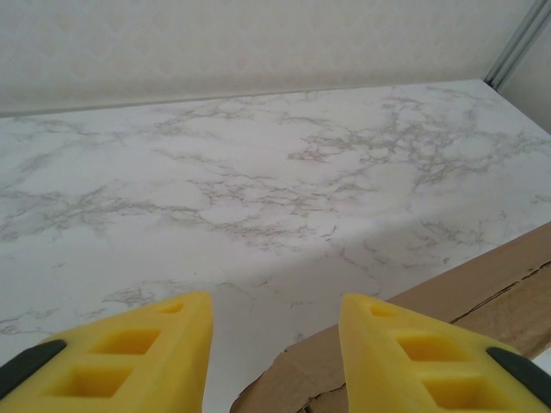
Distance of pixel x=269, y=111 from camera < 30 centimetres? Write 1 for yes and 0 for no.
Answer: 0
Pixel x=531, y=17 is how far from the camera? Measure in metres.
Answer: Roughly 0.71 metres
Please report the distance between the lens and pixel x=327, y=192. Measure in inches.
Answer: Roughly 19 inches
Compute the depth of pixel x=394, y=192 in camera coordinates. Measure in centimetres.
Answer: Roughly 50 centimetres
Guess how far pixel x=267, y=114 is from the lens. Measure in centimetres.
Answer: Roughly 58 centimetres
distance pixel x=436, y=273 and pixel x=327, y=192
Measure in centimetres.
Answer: Roughly 18 centimetres
